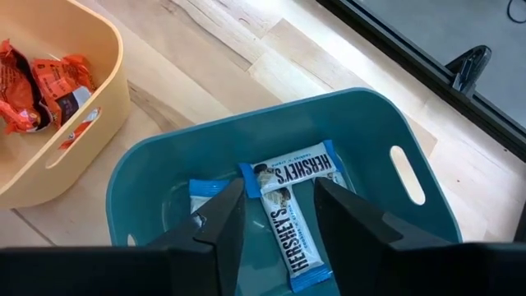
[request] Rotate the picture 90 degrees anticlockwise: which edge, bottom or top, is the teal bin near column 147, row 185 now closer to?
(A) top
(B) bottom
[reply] B
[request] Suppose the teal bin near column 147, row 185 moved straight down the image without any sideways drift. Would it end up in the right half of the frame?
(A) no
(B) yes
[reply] A
